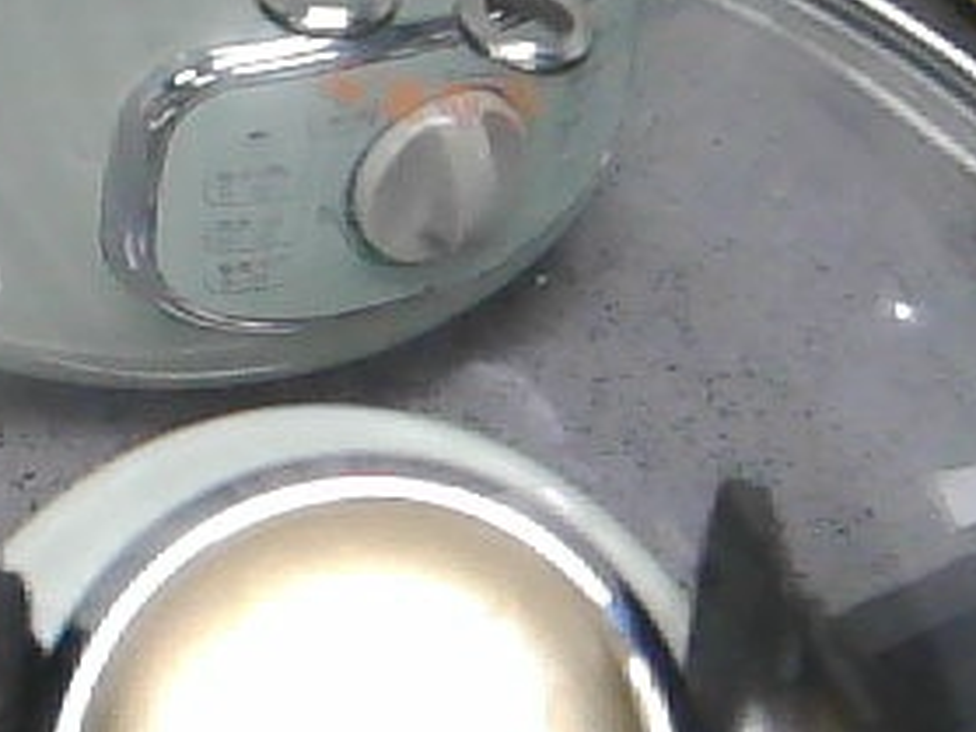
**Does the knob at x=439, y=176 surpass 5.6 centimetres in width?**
no

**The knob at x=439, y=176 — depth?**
The camera is 33.5 centimetres from the knob at x=439, y=176.

